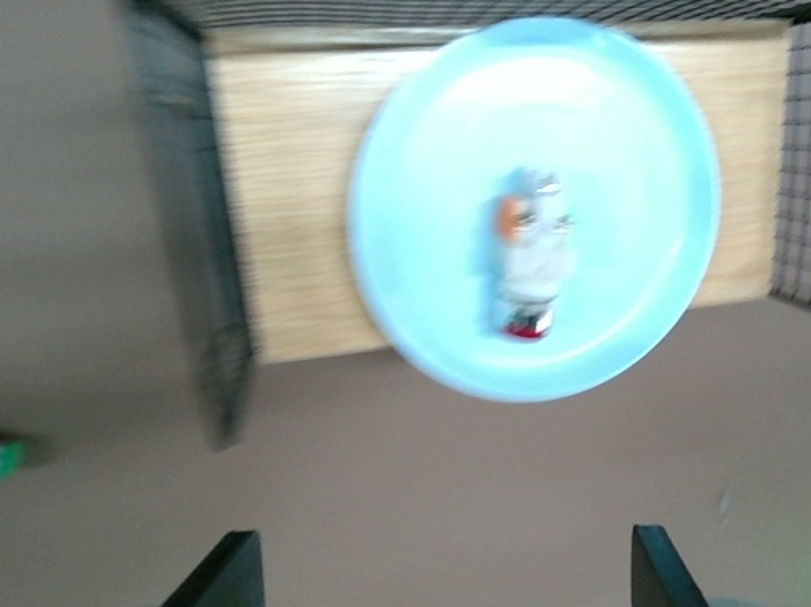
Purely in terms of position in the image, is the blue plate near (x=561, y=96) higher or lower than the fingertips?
higher
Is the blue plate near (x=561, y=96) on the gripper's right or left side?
right
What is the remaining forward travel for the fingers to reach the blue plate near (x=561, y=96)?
roughly 15.2 centimeters
